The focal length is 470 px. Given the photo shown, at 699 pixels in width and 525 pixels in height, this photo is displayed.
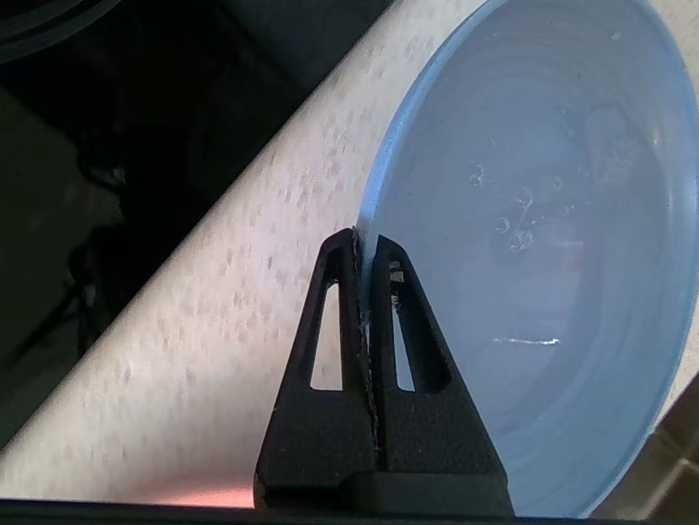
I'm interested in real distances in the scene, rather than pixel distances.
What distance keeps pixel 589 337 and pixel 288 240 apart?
0.469 feet

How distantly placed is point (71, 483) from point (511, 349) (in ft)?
0.582

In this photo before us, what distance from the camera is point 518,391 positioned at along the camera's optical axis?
0.683 feet

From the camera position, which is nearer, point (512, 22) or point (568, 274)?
point (512, 22)

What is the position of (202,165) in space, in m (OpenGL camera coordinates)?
(-0.057, 0.037, -0.180)

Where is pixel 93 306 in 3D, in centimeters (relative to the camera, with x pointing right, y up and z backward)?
(-9.3, -1.6, -16.4)

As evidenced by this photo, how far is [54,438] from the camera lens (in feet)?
0.511

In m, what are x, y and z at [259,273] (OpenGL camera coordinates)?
(-0.036, -0.004, -0.185)

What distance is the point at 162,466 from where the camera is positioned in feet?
0.564

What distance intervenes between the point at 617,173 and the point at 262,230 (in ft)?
0.499

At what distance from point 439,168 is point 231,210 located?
78 millimetres

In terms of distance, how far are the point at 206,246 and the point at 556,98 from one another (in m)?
0.141

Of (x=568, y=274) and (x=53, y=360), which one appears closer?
(x=53, y=360)

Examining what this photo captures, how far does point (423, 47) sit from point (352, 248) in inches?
4.66

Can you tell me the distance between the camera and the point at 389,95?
7.62 inches

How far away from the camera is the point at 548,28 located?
0.166 meters

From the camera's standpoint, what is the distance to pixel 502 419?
0.665ft

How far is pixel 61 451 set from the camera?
15.6 centimetres

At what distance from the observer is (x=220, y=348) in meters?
0.180

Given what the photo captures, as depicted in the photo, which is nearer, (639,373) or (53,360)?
(53,360)

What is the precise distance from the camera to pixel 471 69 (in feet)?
0.509
